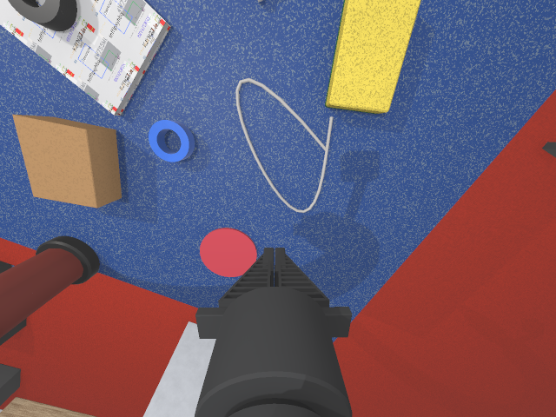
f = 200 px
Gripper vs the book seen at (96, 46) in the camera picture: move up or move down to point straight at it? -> Up.
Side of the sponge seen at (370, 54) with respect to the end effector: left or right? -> Right.
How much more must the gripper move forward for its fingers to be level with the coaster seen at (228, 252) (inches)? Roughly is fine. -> 6 inches.
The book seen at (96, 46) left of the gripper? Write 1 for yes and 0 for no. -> 1
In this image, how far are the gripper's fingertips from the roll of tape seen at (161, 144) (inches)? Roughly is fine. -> 9 inches.
